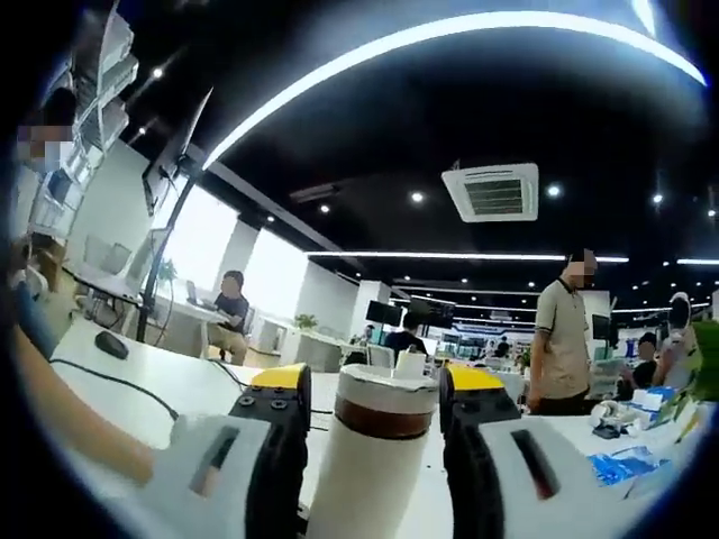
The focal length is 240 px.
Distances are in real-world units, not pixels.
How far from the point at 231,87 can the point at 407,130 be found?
2.00 meters

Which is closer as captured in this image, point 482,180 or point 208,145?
point 482,180

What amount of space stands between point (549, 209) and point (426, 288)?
3836 millimetres

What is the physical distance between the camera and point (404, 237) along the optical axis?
165.56 inches

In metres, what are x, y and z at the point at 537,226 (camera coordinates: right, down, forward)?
(2.396, -0.527, 2.817)

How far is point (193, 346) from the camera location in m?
1.58

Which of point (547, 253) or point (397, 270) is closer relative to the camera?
point (547, 253)

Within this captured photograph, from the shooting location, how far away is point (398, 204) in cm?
337.2

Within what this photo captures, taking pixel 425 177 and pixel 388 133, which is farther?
pixel 425 177

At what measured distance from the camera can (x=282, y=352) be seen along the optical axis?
347.0 cm

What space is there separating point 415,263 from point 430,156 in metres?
3.01

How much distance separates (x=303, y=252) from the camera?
5585 millimetres

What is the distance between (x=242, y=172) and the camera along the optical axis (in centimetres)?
330.1

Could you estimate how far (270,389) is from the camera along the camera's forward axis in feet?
0.27

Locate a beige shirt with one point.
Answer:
(562, 337)

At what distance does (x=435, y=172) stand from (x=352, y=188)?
1.22m

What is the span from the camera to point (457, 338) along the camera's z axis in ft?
16.66

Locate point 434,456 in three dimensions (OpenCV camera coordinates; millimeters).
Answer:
(128, 400, 356)
